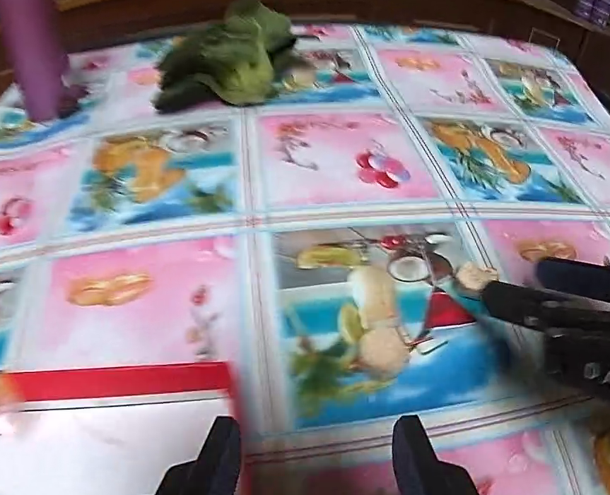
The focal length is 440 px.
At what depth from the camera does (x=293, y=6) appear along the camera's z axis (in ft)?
3.631

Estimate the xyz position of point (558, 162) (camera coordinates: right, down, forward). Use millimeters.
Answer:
(239, -90, 362)

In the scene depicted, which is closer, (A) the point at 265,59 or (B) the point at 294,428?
(B) the point at 294,428

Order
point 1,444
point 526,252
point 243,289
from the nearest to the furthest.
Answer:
point 1,444 → point 243,289 → point 526,252

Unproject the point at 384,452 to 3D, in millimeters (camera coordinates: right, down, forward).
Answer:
(36, 92, 178)

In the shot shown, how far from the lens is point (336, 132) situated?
358 mm

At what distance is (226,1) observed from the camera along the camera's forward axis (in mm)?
1056

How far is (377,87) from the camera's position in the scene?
1.401 ft

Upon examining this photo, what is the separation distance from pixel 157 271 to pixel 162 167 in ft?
0.354

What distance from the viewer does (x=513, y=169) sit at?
341mm

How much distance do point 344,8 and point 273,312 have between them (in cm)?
117.7

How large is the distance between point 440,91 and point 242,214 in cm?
28.3

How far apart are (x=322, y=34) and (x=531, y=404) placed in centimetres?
47.5

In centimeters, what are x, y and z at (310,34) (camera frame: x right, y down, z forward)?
(0.6, -27.0, 50.0)

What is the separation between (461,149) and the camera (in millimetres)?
353

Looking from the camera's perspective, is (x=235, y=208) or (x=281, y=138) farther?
(x=281, y=138)

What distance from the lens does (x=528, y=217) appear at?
0.298 m

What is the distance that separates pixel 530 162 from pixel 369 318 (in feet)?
0.795

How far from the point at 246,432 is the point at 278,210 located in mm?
149

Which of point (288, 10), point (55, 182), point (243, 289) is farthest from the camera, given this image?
point (288, 10)

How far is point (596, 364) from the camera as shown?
0.118m

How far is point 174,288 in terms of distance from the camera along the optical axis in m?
0.239

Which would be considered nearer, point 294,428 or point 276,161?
point 294,428
